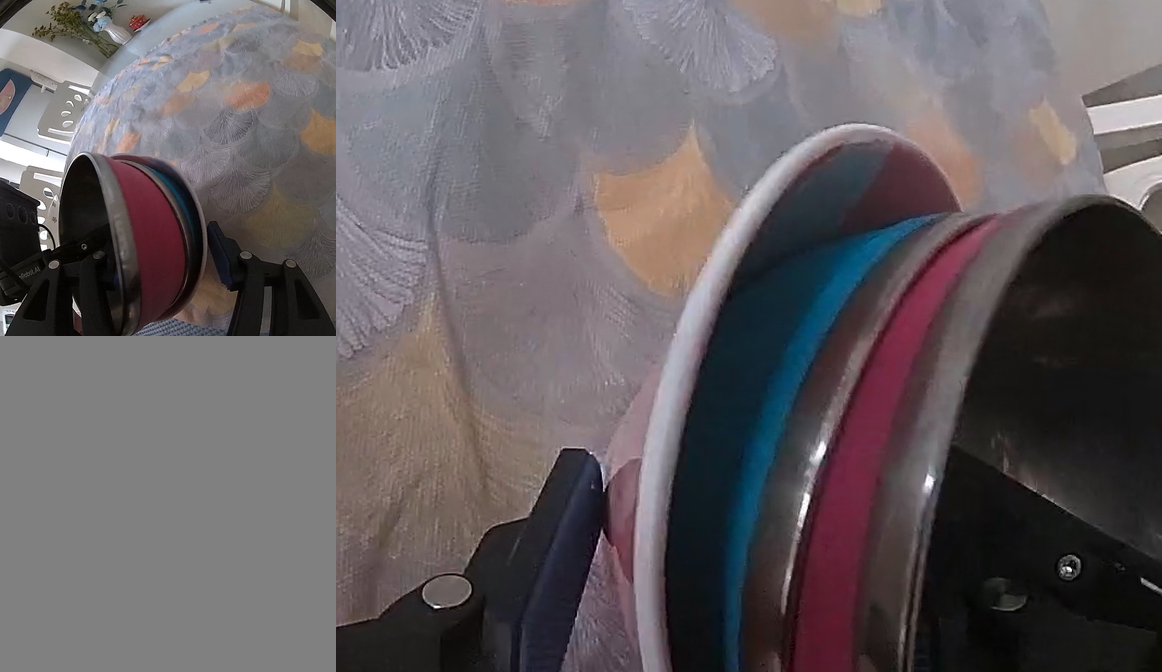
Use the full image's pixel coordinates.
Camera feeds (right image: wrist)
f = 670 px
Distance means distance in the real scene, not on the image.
Find the distance between point (858, 358) and point (661, 501).

0.030 m

Is point (1146, 671) out past 0.1 m from the camera? Answer yes or no.

no

In this picture, how far from the camera is point (858, 358)?

0.081 m

In terms of depth, which comes first from the camera: point (1058, 386) or point (724, 446)?

point (724, 446)

Range to point (661, 501)?

0.067 m

Report the depth value at point (803, 487).

0.077 m

What's the distance to point (437, 17) from the camera position?

0.134 m

